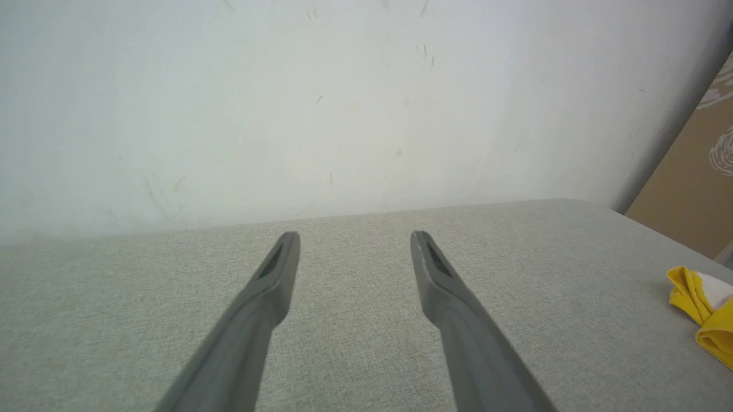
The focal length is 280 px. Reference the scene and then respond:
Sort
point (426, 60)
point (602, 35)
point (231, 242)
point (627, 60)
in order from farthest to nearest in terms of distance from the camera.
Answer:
point (627, 60) > point (602, 35) > point (426, 60) > point (231, 242)

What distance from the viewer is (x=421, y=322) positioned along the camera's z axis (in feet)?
0.73

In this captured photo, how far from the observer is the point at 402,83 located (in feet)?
1.51

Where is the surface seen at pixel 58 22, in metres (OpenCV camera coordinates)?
(-0.327, -0.186, 0.278)

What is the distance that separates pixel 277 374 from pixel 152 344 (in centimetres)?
8.9

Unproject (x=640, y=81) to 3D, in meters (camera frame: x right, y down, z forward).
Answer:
(0.693, -0.292, 0.685)

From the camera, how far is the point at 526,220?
43.1cm

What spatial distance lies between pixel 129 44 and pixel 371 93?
31.0 centimetres

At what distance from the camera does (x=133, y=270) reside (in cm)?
25.0

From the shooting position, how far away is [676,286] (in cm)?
27.3

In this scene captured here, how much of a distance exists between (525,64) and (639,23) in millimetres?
331

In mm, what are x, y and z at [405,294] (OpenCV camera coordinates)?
(35, 86, 249)

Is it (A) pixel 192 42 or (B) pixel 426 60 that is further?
(B) pixel 426 60

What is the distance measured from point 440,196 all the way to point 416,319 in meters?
0.42

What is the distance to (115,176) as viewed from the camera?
0.37m

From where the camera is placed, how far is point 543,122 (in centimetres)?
62.7

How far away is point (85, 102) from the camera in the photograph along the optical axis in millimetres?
320

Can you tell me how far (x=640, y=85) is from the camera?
0.69 m

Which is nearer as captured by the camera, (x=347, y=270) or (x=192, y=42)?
(x=347, y=270)

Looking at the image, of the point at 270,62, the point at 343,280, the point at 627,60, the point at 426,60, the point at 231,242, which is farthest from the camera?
the point at 627,60

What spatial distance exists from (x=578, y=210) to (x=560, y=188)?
0.32 metres

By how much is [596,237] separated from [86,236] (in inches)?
29.00

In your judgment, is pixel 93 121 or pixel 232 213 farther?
pixel 232 213
